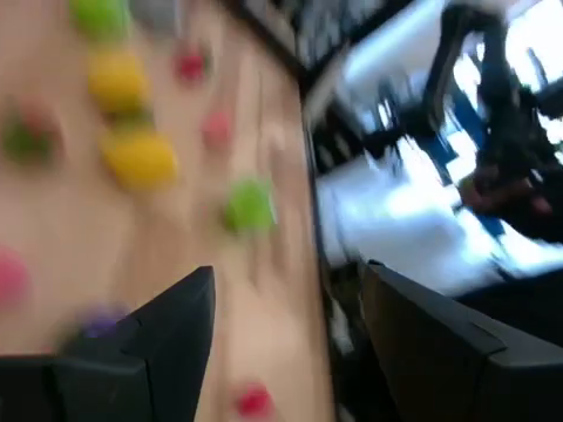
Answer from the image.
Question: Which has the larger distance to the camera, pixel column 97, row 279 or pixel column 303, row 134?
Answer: pixel column 303, row 134

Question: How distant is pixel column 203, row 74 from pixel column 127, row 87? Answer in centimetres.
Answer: 15.4

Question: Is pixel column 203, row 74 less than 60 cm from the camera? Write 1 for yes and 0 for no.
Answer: 1

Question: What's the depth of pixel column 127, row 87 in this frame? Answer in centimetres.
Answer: 28.8

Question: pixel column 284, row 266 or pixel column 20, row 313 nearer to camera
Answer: pixel column 20, row 313

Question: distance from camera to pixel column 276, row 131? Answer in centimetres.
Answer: 54.4

